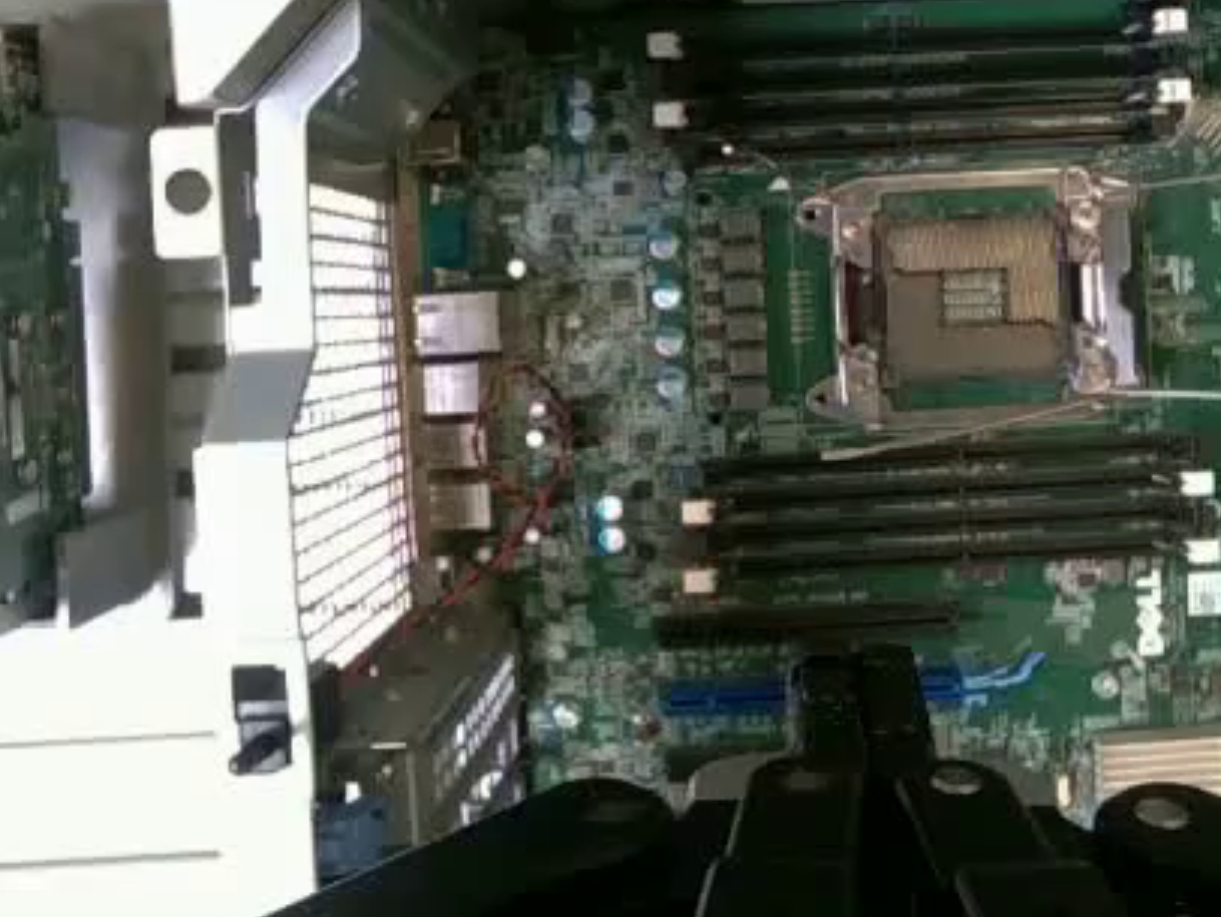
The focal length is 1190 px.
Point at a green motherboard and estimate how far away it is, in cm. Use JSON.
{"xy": [560, 494], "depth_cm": 36.0}
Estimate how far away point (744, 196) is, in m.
0.358
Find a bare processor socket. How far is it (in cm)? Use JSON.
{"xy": [975, 290], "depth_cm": 35.7}
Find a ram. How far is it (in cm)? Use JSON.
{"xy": [13, 317], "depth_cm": 31.7}
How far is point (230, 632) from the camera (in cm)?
21.0
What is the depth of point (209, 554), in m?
0.210
